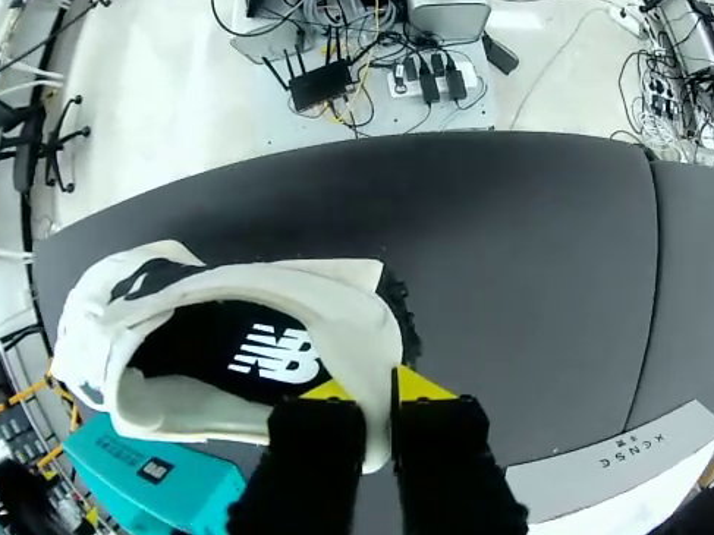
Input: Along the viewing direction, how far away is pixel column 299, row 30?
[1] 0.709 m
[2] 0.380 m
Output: 1
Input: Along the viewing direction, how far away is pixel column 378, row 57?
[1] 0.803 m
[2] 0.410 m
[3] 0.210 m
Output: 1
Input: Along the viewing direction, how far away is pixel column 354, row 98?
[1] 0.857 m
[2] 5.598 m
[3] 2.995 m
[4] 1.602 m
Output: 1
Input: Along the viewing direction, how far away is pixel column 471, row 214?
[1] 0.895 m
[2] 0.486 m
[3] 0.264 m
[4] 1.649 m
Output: 3
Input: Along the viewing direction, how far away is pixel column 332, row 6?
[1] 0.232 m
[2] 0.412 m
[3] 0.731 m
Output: 3
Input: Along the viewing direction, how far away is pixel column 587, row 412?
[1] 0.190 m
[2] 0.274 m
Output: 2
